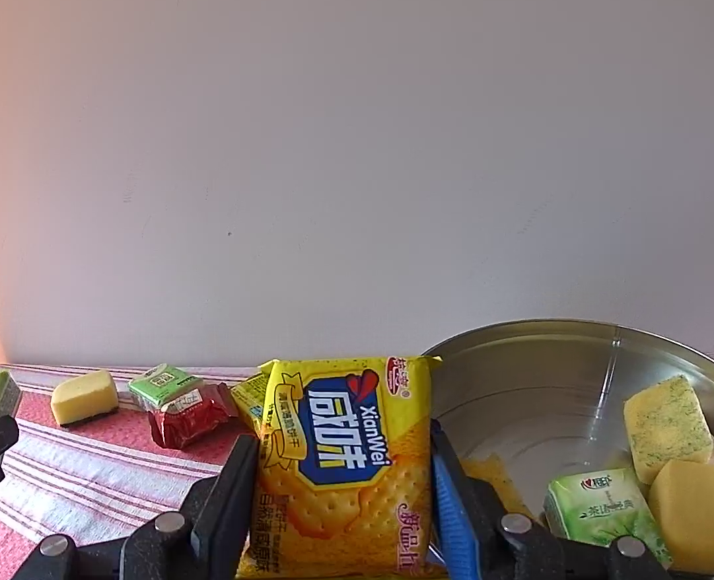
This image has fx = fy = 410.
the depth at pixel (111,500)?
21.8 cm
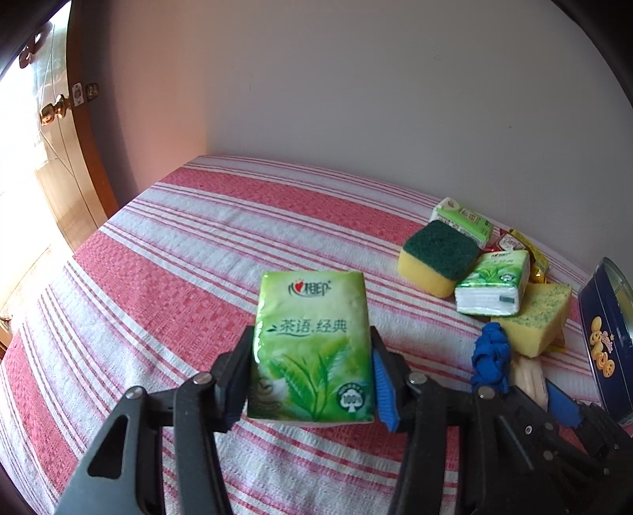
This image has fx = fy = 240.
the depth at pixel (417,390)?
7.0 cm
